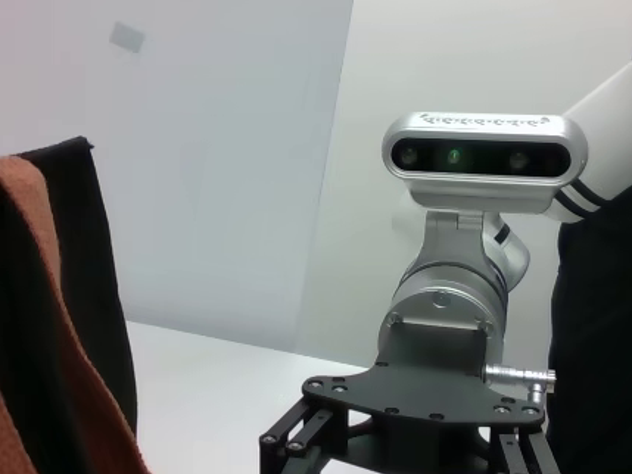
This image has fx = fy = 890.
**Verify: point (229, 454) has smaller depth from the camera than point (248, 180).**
Yes

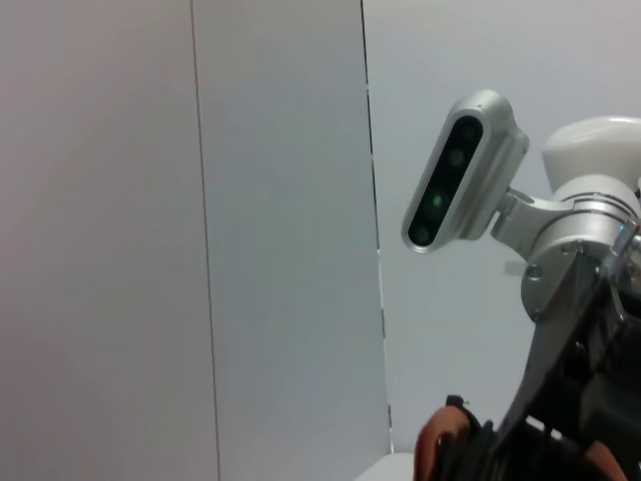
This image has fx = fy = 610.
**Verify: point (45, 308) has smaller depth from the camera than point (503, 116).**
No

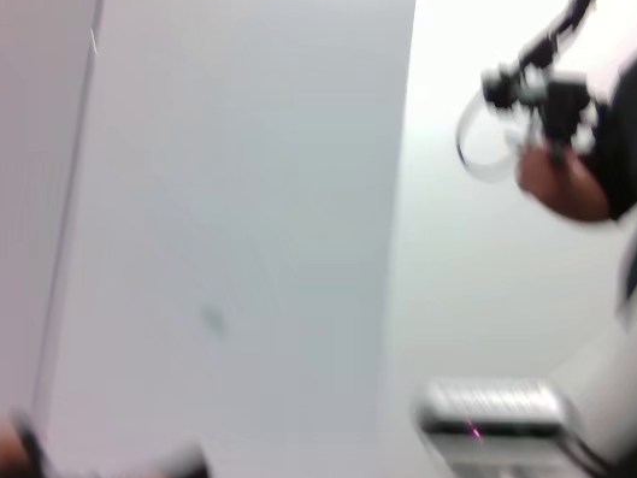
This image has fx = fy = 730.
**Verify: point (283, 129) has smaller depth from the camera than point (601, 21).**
Yes

